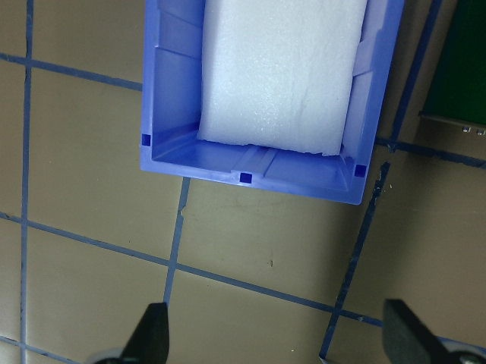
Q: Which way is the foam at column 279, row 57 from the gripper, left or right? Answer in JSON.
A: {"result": "right"}
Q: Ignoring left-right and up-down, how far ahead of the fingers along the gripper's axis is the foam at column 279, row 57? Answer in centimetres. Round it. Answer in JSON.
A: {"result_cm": 24}
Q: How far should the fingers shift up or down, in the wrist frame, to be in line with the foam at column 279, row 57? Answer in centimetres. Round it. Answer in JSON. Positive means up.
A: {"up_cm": 17}
